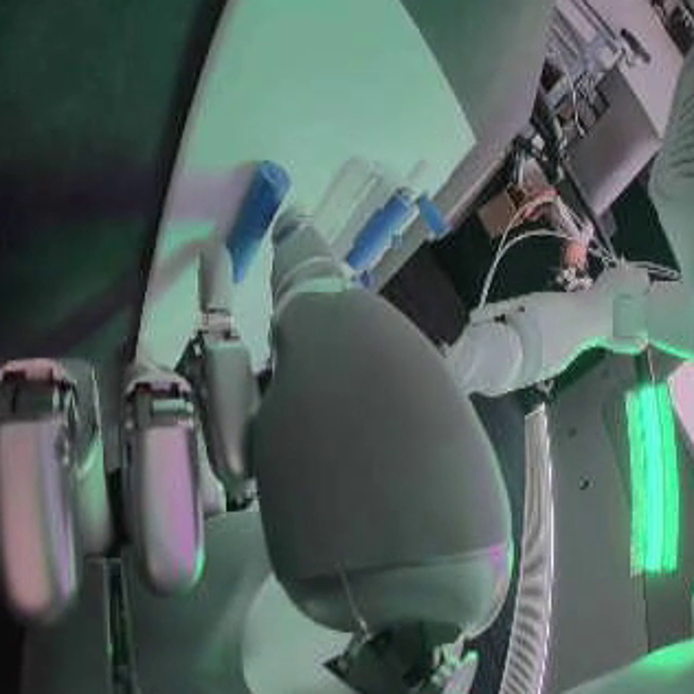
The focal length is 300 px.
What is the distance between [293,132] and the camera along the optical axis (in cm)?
10.8

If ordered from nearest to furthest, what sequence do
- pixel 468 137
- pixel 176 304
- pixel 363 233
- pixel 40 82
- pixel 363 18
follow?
pixel 40 82 < pixel 363 18 < pixel 176 304 < pixel 363 233 < pixel 468 137

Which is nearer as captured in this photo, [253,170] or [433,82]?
[253,170]

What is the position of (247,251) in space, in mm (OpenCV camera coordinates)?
(-43, -34, 122)

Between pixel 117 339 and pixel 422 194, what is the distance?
0.302m

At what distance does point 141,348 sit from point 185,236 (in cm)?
6.8

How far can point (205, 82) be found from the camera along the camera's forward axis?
0.209 ft

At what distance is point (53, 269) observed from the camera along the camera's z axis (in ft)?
0.207

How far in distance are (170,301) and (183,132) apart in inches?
2.93

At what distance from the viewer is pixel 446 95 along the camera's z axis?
0.190 metres

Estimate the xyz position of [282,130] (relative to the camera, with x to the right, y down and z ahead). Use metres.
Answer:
(-0.023, -0.068, 0.103)

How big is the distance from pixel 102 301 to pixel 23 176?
62 mm

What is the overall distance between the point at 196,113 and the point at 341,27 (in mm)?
60

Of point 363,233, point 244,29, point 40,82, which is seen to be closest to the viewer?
point 40,82

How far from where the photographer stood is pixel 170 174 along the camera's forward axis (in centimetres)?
7.9

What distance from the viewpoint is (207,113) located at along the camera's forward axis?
71mm

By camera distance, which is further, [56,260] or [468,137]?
[468,137]

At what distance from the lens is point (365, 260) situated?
8.86 inches

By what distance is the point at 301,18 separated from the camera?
7.1 cm

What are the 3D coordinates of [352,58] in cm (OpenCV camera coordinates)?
(0.8, -9.4, 10.1)

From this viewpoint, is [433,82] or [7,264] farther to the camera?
[433,82]

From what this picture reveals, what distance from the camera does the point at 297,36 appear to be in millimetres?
75

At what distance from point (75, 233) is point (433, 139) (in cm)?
26.1
